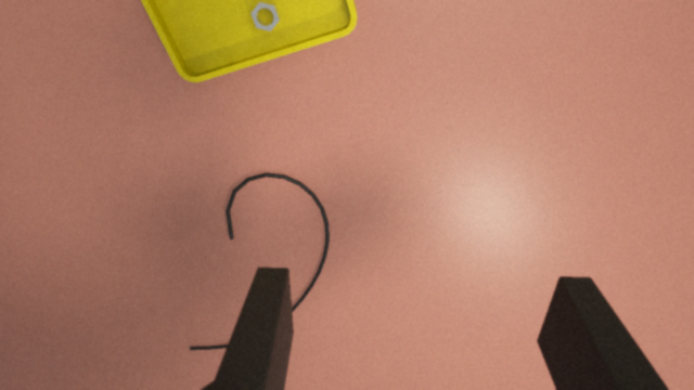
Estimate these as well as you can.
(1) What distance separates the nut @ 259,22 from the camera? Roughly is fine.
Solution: approximately 24 cm
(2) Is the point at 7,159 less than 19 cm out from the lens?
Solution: nope
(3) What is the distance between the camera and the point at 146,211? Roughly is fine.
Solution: approximately 31 cm
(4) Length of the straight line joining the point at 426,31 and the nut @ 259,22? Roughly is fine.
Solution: approximately 9 cm
